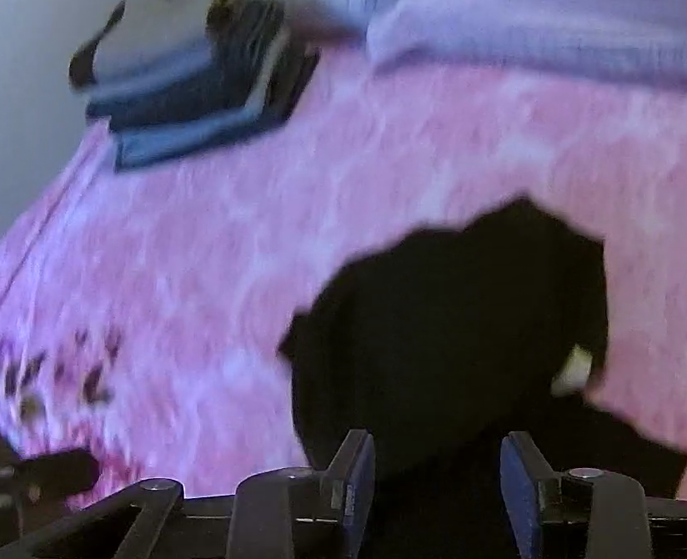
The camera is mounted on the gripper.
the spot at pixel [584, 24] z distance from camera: 27.4 in
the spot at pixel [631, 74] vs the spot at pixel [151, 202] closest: The spot at pixel [631, 74]
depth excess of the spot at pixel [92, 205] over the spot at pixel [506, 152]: 10.7 in
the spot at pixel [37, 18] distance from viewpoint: 65.7 in
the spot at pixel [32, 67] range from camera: 67.7 in
